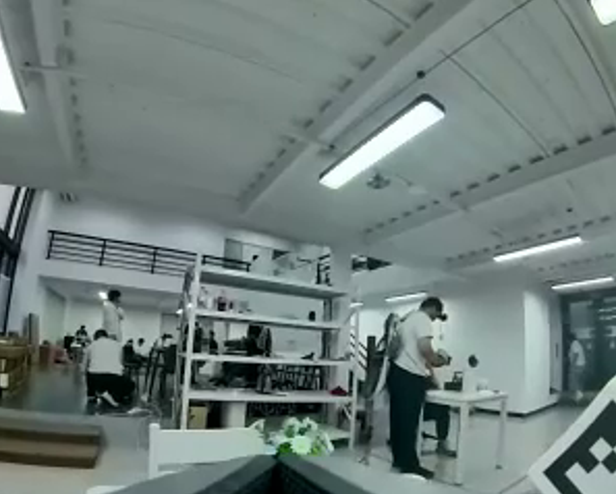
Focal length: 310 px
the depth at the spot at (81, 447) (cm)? 190.0 cm
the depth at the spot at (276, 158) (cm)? 299.4 cm
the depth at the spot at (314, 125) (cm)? 246.0 cm
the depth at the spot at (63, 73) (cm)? 157.9 cm
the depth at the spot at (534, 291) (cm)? 488.1 cm
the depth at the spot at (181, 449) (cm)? 73.2 cm
